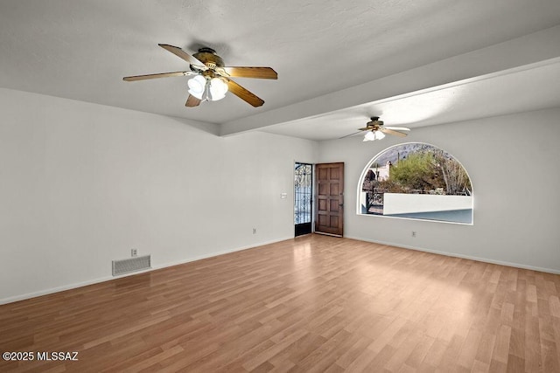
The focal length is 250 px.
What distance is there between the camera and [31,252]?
10.6ft

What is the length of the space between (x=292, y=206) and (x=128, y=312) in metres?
4.36

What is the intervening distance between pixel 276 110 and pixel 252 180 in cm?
213

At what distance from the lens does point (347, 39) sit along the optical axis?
1991 mm

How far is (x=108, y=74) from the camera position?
2656mm

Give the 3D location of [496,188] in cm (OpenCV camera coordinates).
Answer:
(396, 3, 455)

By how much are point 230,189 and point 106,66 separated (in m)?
3.13

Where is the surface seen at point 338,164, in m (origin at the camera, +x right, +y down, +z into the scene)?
(1.57, -0.59, 6.74)

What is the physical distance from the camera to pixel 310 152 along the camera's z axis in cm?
703

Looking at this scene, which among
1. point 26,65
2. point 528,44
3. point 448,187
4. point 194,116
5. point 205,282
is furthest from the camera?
point 448,187

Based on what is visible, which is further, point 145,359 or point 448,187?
point 448,187

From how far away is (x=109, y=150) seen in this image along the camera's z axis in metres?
3.79

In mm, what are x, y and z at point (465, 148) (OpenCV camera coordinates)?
(3613, -734, 4867)

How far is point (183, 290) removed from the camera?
11.2ft

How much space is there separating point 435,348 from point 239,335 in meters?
1.77

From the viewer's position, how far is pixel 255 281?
370 cm

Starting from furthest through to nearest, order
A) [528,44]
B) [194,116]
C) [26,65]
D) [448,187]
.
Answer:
[448,187], [194,116], [26,65], [528,44]

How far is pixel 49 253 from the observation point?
3.34m

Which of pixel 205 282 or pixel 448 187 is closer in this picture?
pixel 205 282

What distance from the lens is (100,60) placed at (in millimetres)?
2338

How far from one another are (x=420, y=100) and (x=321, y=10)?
8.45ft

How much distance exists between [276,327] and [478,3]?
3.05 m
